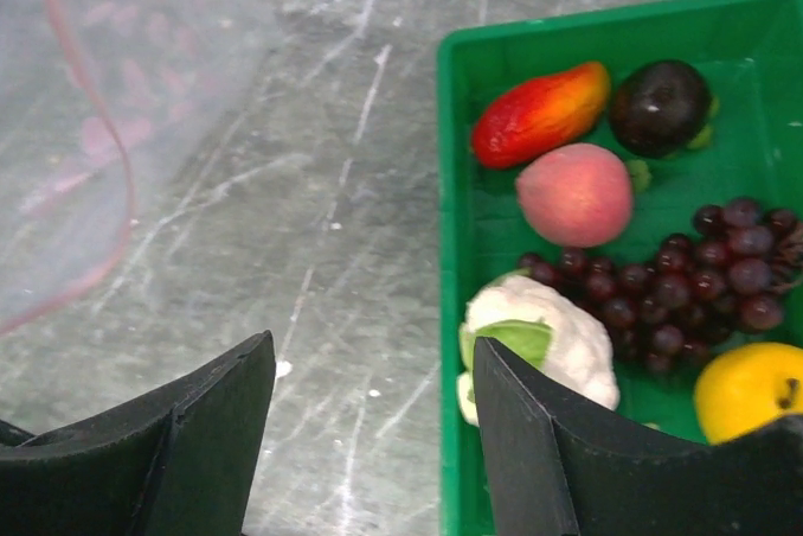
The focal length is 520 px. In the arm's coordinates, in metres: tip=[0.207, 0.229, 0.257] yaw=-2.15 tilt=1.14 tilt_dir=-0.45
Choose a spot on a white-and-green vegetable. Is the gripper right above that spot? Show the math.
White-and-green vegetable: pixel (570, 335)
Where the gripper would land: (475, 390)
Gap right in the picture ≈ 0.064 m
Gap up in the picture ≈ 0.025 m
Picture right, in the arm's axes = (cos(yaw), sin(yaw)) = (cos(-2.15), sin(-2.15)) = (-0.547, -0.837)
Picture up, in the arm's axes = (-sin(yaw), cos(yaw)) = (0.837, -0.547)
Move = gap right * picture right + gap up * picture up = 0.064 * (-0.547, -0.837) + 0.025 * (0.837, -0.547) = (-0.014, -0.067) m
Goal = tip + move = (0.207, 0.229) + (-0.014, -0.067) = (0.193, 0.162) m
Length of the move = sqrt((-0.014)^2 + (-0.067)^2) = 0.068 m
Lined up (within 0.02 m)? 0.068 >= 0.02, so no
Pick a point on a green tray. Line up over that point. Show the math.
Green tray: pixel (776, 159)
Where the gripper would land: (475, 390)
Gap right in the picture ≈ 0.217 m
Gap up in the picture ≈ 0.156 m
Picture right, in the arm's axes = (cos(yaw), sin(yaw)) = (cos(-2.15), sin(-2.15)) = (-0.547, -0.837)
Picture up, in the arm's axes = (-sin(yaw), cos(yaw)) = (0.837, -0.547)
Move = gap right * picture right + gap up * picture up = 0.217 * (-0.547, -0.837) + 0.156 * (0.837, -0.547) = (0.012, -0.267) m
Goal = tip + move = (0.207, 0.229) + (0.012, -0.267) = (0.219, -0.038) m
Length of the move = sqrt(0.012^2 + (-0.267)^2) = 0.267 m
Already lined up (within 0.02 m)? 0.267 >= 0.02, so no
